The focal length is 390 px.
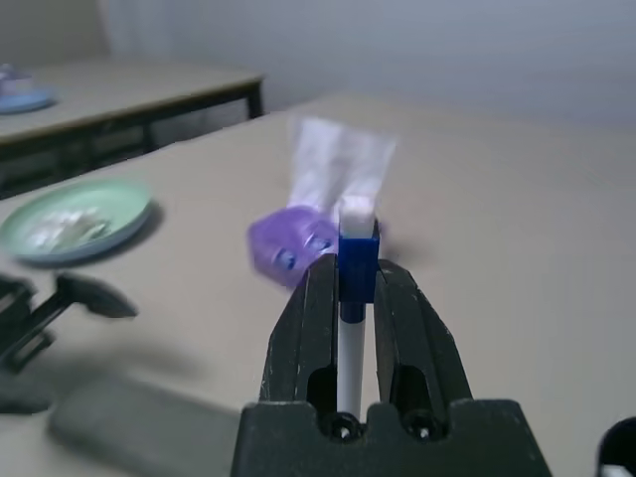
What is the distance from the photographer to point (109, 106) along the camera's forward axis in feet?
3.95

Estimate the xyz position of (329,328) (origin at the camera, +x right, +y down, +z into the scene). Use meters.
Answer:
(0.004, 0.021, 0.094)

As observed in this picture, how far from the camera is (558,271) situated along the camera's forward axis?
45.2cm

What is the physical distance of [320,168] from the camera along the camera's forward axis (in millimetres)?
411

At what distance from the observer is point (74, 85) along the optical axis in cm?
149.2

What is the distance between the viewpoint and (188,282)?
454 millimetres

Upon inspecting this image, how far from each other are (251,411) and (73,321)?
41.6 cm

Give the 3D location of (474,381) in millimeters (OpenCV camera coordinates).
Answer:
(136, 120, 330)

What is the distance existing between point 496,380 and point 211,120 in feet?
7.59

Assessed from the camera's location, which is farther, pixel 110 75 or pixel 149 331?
pixel 110 75

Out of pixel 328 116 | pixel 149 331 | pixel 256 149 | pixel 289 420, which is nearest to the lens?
pixel 289 420

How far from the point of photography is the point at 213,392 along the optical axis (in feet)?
1.07

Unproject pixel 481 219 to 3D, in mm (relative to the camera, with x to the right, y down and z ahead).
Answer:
(239, -28, 558)

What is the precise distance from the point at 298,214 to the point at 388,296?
0.32 m

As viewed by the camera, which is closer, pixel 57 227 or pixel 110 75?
pixel 57 227

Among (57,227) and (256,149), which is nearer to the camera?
(57,227)

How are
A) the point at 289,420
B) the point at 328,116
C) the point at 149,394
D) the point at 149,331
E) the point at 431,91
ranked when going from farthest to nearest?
1. the point at 431,91
2. the point at 328,116
3. the point at 149,331
4. the point at 149,394
5. the point at 289,420

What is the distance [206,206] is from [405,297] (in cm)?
54.9

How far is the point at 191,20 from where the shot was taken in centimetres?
216.8

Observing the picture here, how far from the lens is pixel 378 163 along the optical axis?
0.39m

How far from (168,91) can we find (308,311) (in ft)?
4.78

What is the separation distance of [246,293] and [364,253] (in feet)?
1.08

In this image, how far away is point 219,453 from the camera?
256mm
